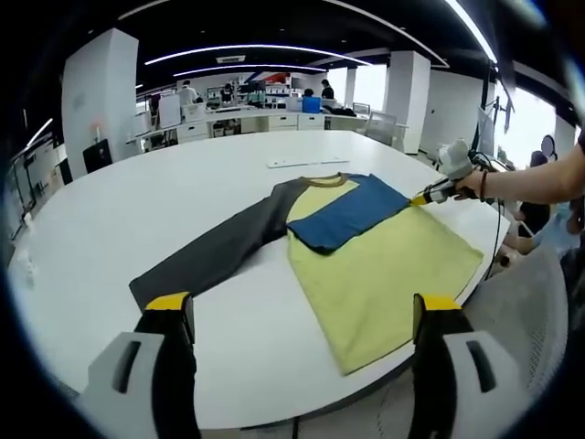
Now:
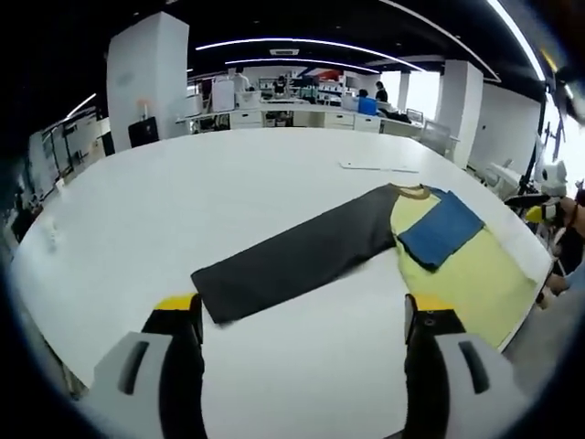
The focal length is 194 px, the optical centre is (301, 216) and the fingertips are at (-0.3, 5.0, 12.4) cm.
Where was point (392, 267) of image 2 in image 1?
[286, 254]
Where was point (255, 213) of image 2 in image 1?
[184, 221]
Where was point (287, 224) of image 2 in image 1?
[208, 226]
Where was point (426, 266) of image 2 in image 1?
[317, 250]
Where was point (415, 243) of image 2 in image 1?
[310, 229]
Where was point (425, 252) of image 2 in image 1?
[320, 237]
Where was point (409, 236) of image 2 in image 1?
[304, 223]
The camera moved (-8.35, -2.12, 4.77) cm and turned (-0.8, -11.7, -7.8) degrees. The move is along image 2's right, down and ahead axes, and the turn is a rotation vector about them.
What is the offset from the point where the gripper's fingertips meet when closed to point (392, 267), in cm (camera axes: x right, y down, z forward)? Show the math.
Match in image 1: (286, 254)
Lens distortion: too large to triangulate
Estimated depth ≈ 25.2 cm
Right of the camera ≈ 13.3 cm
Down from the camera ≈ 7.5 cm
From the fingertips = (right, down, depth) - fingertips = (13.3, 7.5, 25.2) - (-0.3, 5.0, 12.4) = (13.6, 2.5, 12.8) cm
Between the fingers? no
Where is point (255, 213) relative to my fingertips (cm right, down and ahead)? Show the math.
Match in image 1: (184, 221)
Lens distortion: too large to triangulate
Estimated depth ≈ 34.4 cm
Right of the camera ≈ -8.3 cm
Down from the camera ≈ -0.4 cm
From the fingertips = (right, down, depth) - fingertips = (-8.3, -0.4, 34.4) - (-0.3, 5.0, 12.4) = (-8.0, -5.4, 22.0) cm
Between the fingers? no
